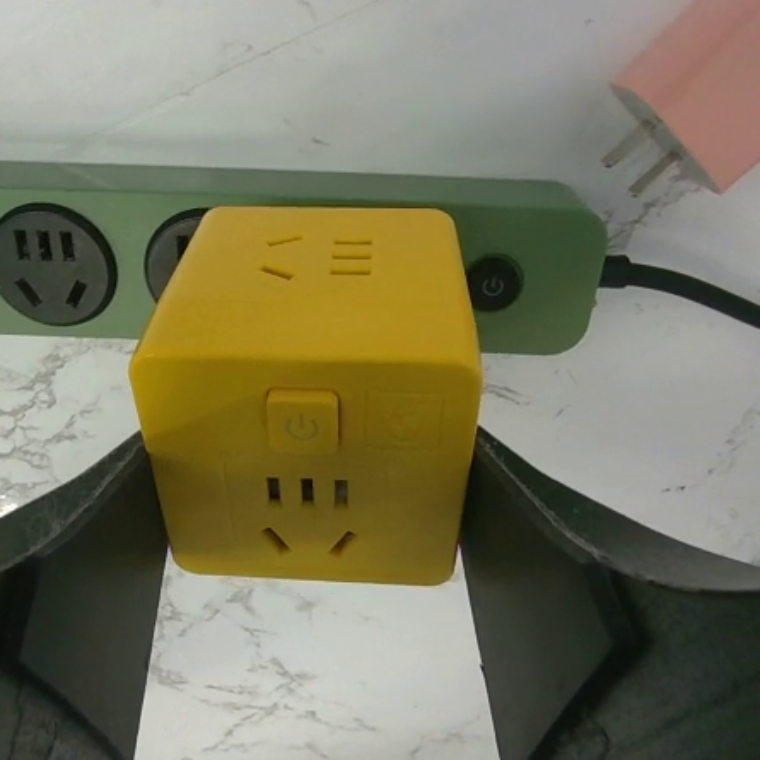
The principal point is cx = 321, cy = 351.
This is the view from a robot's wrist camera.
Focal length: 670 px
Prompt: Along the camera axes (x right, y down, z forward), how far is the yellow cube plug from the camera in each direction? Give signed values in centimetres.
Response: (-0.2, 0.1, 10.7)

